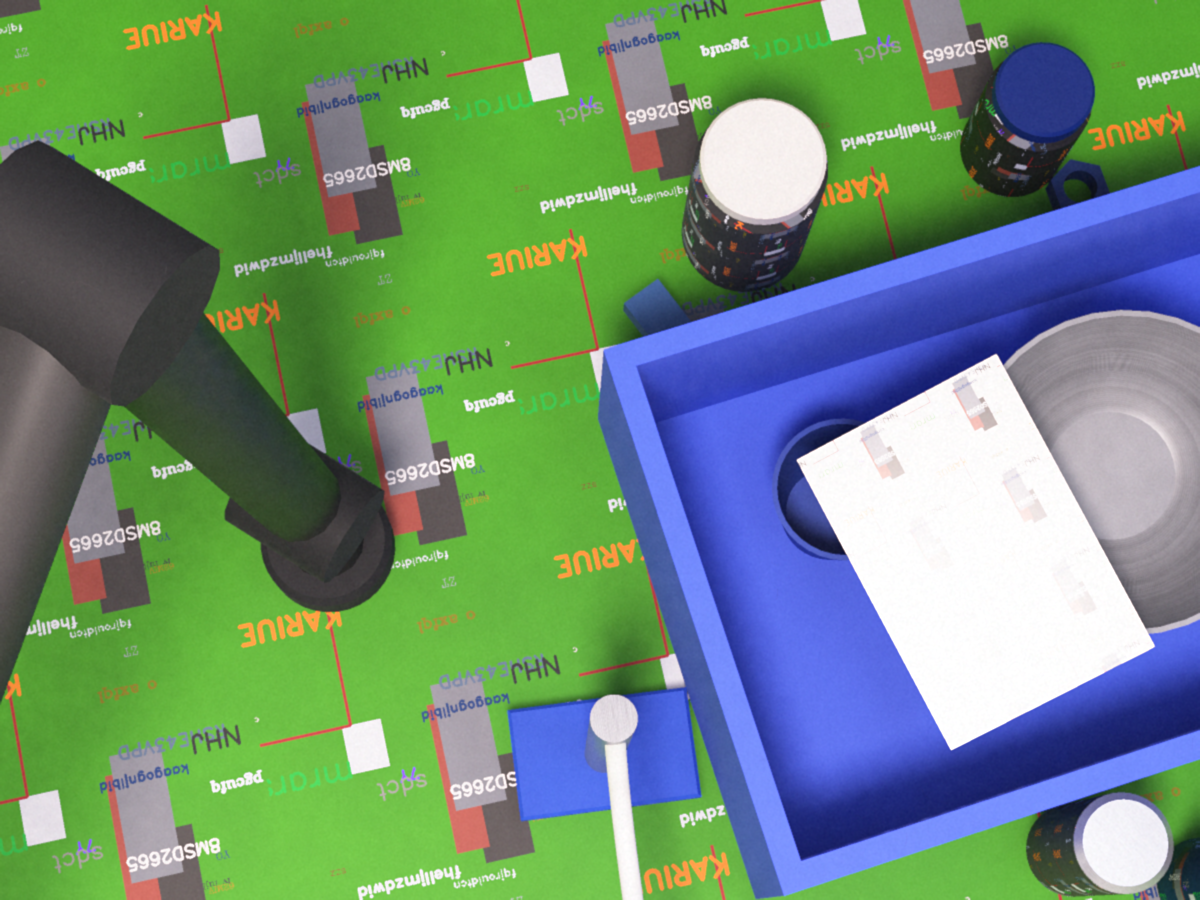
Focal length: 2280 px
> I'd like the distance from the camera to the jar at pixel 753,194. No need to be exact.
1.3 m
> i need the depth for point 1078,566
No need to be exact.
1.2 m
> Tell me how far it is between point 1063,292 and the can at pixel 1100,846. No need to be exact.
0.4 m
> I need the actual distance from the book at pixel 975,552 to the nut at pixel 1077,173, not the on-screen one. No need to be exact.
0.3 m
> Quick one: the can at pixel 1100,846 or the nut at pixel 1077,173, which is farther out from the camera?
the nut
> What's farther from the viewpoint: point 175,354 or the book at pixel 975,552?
the book at pixel 975,552
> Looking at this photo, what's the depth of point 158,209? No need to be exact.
1.4 m
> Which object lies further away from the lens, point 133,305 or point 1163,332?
point 1163,332
